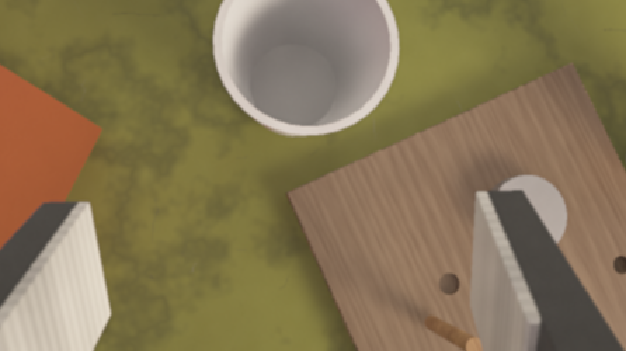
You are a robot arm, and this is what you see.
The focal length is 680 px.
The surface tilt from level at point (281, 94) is 0°.
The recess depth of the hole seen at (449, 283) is 0.5 centimetres.
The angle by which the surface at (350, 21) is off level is 83°.
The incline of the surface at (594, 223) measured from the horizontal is 0°.
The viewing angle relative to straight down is 6°.
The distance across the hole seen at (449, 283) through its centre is 1.0 centimetres.
